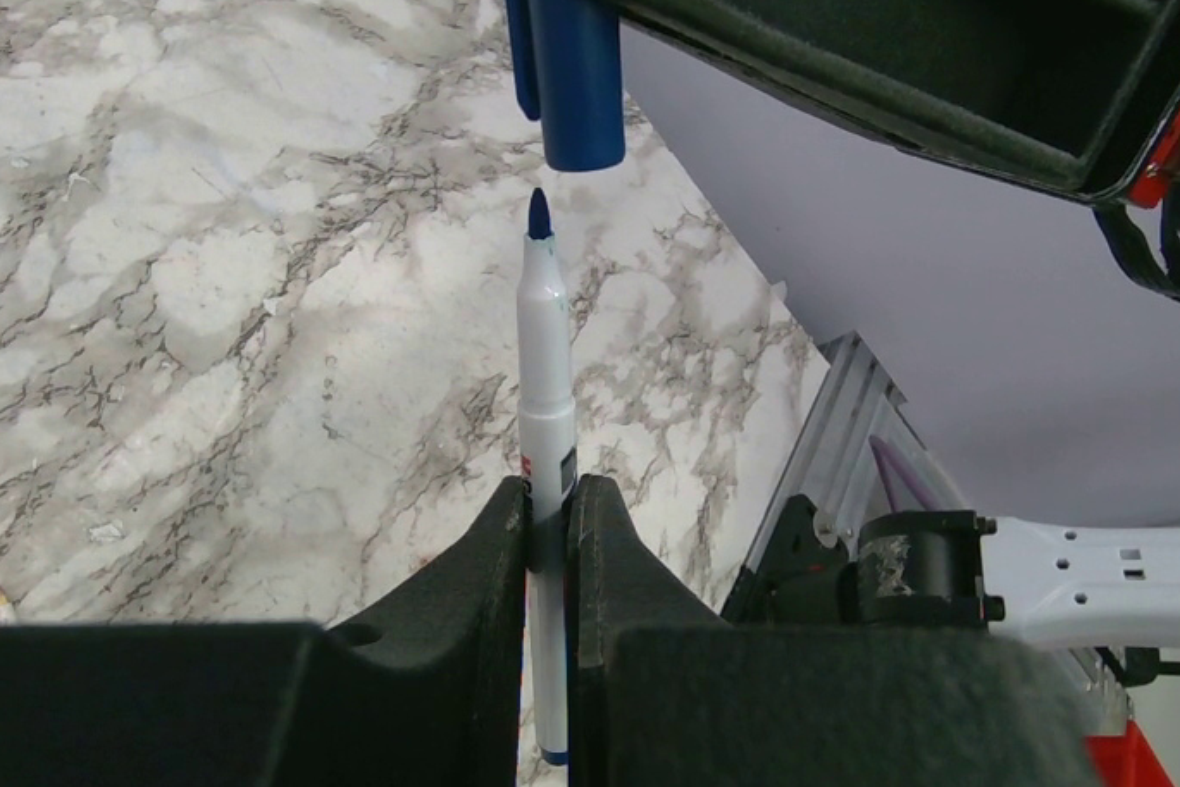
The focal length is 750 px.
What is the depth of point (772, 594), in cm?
49.4
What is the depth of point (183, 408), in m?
0.31
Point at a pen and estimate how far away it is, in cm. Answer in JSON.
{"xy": [545, 372], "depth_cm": 11.9}
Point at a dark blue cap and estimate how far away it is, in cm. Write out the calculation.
Position in the image: (581, 83)
Edges: (515, 78), (620, 67)
Size in the image = √((620 - 515)² + (78 - 67)²) = 106 px
Physical size ≈ 1.4 cm
Depth = focal length · physical size / size in the image = 750 · 1.4 / 106 = 9.9 cm
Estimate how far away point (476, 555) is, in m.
0.10
